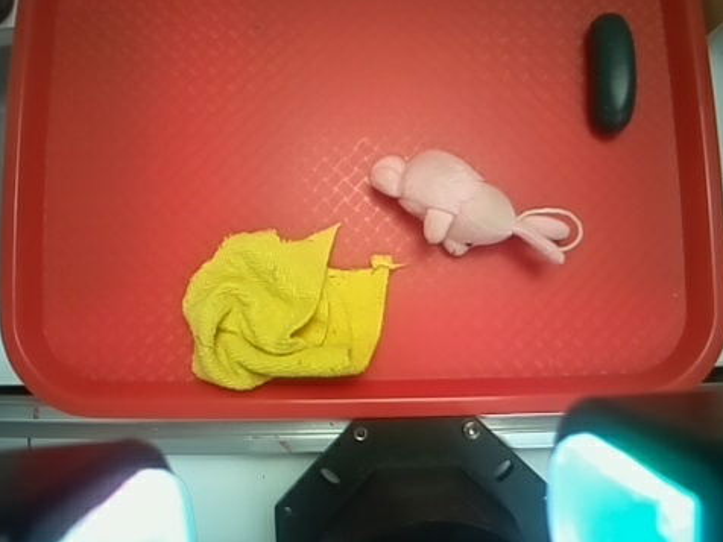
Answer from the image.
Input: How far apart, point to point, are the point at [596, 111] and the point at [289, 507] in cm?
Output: 28.8 cm.
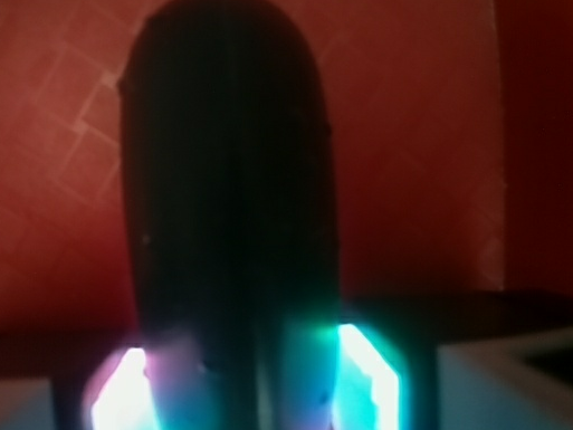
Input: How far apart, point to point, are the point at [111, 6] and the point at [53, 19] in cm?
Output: 1.1 cm.
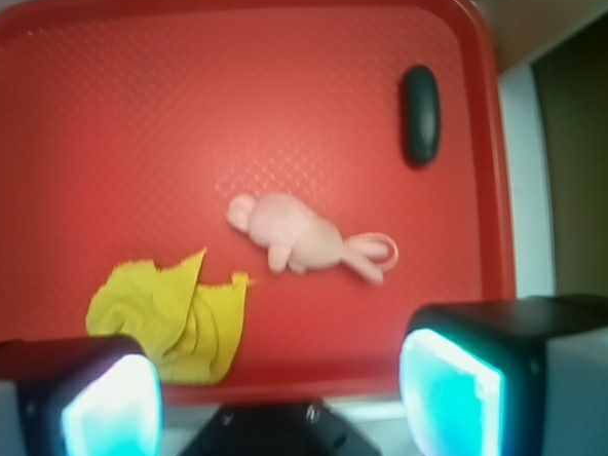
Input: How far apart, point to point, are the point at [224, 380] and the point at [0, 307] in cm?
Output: 17.9 cm.
